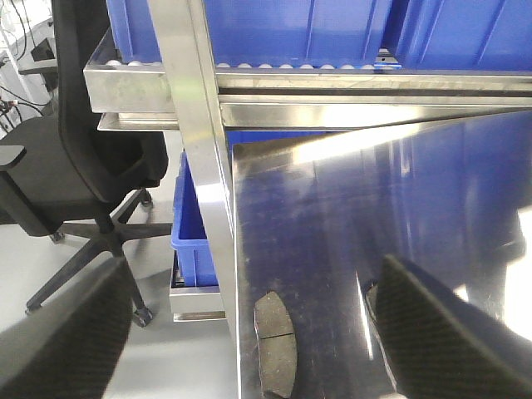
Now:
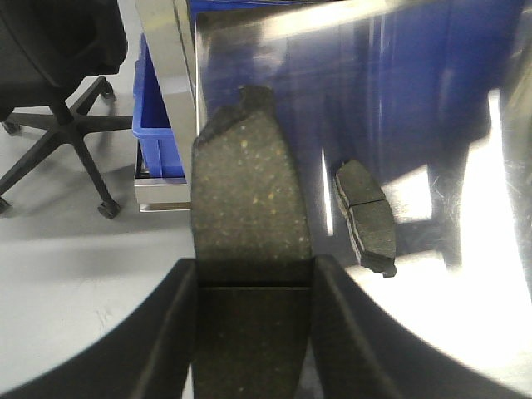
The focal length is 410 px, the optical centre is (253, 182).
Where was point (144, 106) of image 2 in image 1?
[182, 219]
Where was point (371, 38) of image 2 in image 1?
[392, 162]
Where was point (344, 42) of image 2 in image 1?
[366, 167]
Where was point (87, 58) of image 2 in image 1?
[133, 175]
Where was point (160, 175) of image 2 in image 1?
[195, 284]
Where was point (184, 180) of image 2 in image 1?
[217, 289]
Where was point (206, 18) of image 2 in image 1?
[242, 149]
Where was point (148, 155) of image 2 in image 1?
[184, 264]
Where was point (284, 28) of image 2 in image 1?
[311, 156]
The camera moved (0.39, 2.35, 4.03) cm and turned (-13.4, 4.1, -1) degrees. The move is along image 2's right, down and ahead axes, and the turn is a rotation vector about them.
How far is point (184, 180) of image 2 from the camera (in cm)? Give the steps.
Same point in image 1: (217, 289)
Lens distortion: small
Without the rotation = (217, 289) rotated by (13.4, -4.1, 1) degrees = (188, 190)
Parallax in y = 190 - 180 = 10 px
Pixels from centre = 190 - 182 = 8 px
Depth = (focal length * move down - pixels from centre * move ahead) / parallax = (410 * 2.35 - 8 * 4.03) / 10 = (963.5 - 32.24) / 10 = 931.26 / 10 = 93.1 cm
